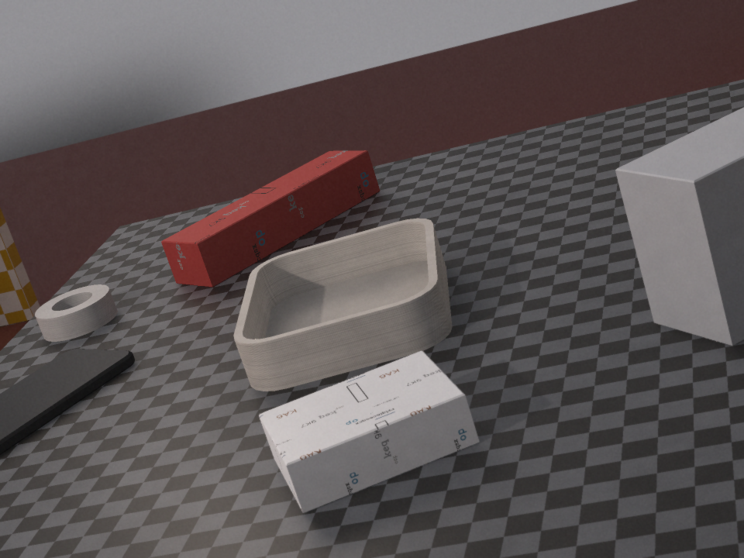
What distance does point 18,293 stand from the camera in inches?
155.53

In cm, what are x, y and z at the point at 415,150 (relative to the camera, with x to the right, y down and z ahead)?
(12.9, -37.8, 442.4)

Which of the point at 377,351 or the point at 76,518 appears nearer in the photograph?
the point at 76,518

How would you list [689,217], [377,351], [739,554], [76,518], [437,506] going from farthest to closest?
[377,351]
[76,518]
[689,217]
[437,506]
[739,554]

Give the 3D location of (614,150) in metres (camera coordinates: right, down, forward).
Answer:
(0.184, -0.098, 1.142)

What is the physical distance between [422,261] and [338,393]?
9.87 inches

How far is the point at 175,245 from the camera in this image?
3.715ft

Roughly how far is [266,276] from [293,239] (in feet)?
0.481

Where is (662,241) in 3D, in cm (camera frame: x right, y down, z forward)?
(15.2, -2.0, 78.6)

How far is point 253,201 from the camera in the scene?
3.843 feet

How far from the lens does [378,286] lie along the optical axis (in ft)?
3.303

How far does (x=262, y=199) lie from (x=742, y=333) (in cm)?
49.2

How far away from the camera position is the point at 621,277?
90.2 cm

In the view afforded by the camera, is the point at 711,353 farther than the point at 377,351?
No

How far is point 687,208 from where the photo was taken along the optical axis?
0.755m

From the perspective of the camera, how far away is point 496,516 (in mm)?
682

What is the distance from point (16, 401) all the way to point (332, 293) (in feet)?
0.728

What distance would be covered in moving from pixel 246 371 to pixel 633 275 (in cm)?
24.1

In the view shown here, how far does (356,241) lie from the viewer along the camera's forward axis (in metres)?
1.028

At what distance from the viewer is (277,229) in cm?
115.9

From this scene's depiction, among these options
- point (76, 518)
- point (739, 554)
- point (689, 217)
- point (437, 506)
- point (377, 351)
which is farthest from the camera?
point (377, 351)

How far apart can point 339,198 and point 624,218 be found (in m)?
0.281

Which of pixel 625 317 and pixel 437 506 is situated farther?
pixel 625 317
